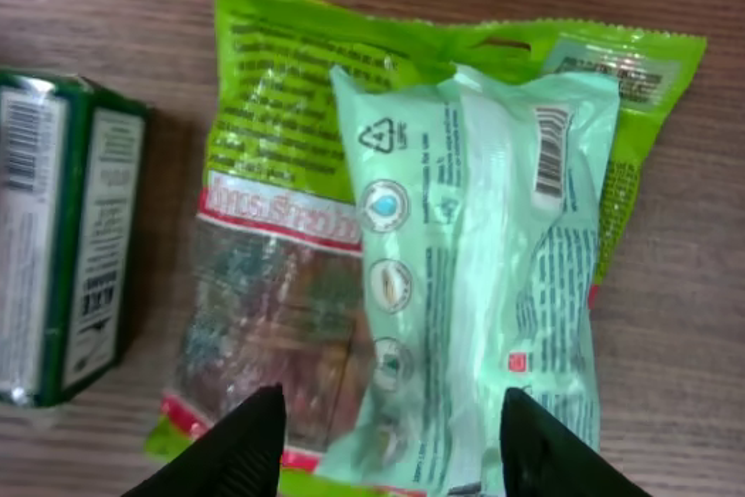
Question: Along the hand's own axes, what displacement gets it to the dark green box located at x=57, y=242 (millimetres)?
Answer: left: 91 millimetres / up: 19 millimetres / forward: 41 millimetres

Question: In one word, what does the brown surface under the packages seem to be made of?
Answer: Wood

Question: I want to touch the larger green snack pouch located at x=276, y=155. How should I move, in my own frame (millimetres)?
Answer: left: 33 millimetres / up: 39 millimetres / forward: 57 millimetres

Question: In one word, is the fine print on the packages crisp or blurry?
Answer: Blurry

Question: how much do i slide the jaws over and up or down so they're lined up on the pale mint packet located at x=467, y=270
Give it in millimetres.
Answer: right: 18 millimetres / up: 19 millimetres

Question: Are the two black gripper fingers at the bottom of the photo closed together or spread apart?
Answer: The two gripper fingers are spread apart.

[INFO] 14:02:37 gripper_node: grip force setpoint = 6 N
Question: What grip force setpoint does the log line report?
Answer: 6 N

